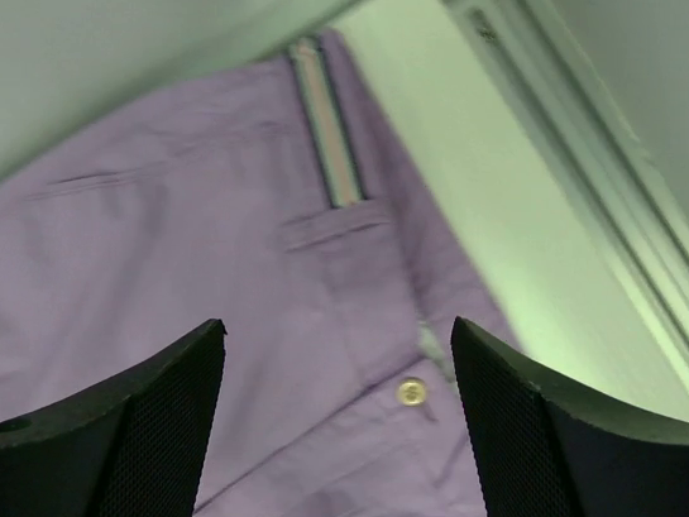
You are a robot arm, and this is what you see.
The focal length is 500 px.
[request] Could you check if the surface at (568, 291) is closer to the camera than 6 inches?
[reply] nope
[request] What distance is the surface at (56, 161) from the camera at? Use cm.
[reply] 29.5
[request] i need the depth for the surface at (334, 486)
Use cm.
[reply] 27.7
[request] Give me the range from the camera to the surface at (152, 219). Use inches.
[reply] 11.4
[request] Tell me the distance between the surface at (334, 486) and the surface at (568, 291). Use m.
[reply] 0.171
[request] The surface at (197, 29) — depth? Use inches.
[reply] 11.0
